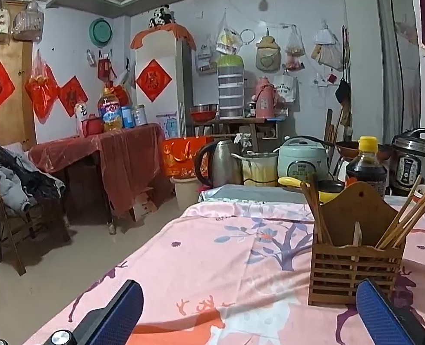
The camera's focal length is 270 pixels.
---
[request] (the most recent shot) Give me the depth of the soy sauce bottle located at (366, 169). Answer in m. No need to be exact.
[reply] 0.4 meters
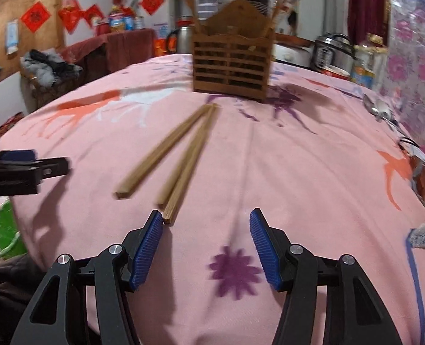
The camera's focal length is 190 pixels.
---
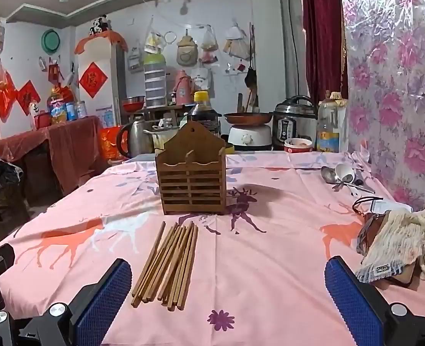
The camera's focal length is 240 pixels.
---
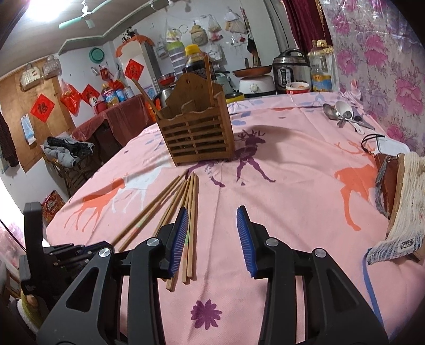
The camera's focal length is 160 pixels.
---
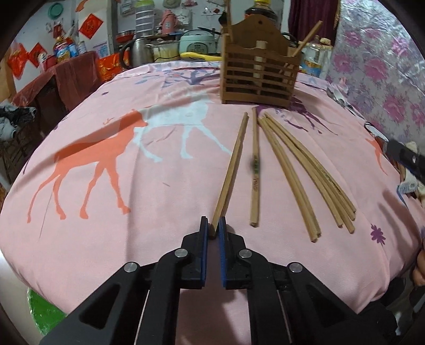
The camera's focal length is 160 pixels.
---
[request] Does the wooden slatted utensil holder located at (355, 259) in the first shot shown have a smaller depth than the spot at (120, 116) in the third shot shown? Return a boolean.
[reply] True
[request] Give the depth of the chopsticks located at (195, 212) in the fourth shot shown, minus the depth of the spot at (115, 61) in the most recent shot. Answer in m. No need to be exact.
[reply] -1.0 meters
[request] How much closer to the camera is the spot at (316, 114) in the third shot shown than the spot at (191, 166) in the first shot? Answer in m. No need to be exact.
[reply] 1.2 meters
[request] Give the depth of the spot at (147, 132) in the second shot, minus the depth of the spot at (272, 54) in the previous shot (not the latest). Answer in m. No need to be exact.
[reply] -1.5 meters
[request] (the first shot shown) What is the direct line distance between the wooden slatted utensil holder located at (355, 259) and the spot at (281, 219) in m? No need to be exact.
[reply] 0.4 meters
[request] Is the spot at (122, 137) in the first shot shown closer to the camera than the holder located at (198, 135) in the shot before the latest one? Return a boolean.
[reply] False
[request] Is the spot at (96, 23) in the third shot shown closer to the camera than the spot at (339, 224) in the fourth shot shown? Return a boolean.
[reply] False
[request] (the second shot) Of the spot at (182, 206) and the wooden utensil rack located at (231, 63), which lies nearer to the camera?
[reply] The spot at (182, 206)
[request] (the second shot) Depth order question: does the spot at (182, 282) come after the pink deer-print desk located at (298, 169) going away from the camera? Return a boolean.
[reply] False
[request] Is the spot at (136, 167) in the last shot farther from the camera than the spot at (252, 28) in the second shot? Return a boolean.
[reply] False
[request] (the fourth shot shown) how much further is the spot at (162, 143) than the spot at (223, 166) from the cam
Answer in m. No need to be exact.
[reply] 0.2 meters
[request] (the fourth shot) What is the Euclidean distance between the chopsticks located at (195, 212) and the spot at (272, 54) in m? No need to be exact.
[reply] 2.3 meters
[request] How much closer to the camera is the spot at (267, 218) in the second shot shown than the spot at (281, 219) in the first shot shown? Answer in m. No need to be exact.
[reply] 0.6 meters
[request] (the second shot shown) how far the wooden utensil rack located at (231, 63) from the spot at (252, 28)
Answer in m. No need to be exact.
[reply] 0.1 meters
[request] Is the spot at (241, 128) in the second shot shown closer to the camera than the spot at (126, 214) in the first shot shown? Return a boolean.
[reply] True
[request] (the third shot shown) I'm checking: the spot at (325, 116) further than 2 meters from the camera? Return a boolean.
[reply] False
